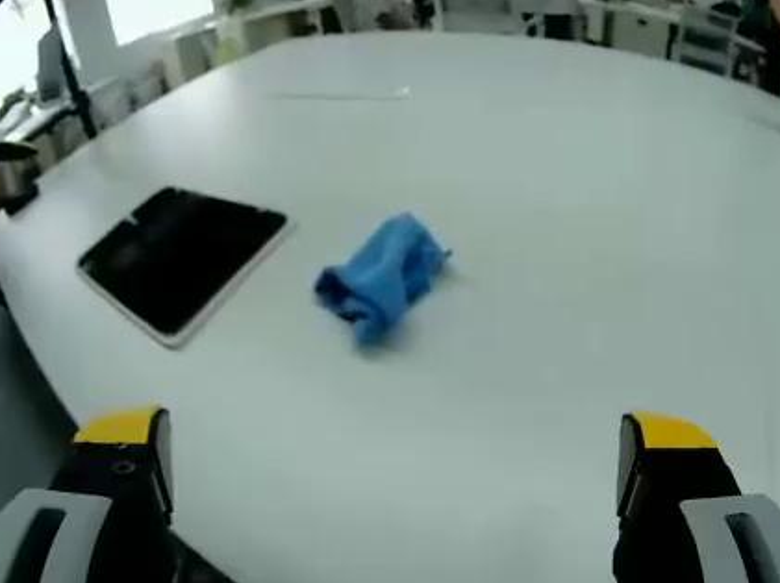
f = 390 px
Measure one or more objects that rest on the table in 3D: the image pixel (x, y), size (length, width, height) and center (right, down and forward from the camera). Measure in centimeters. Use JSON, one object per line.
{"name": "blue cloth", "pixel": [399, 263], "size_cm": [9.3, 6.3, 3.2], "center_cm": [-0.1, -1.0, 26.6]}

